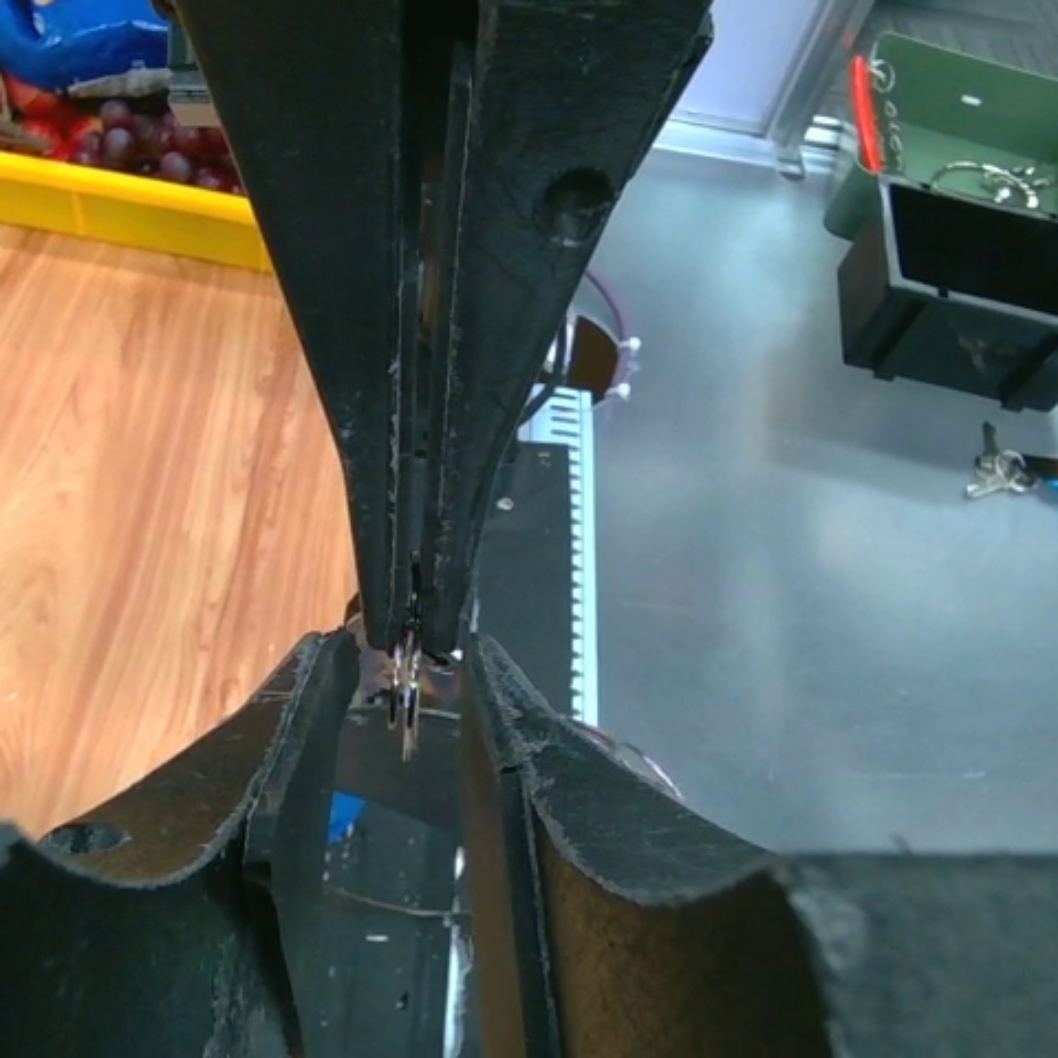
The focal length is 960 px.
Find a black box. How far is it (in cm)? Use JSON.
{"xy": [995, 353], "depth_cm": 62.5}
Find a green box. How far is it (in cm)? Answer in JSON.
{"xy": [968, 109], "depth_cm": 80.0}
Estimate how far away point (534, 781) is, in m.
0.09
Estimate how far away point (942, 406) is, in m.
0.65
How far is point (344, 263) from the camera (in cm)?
10.7
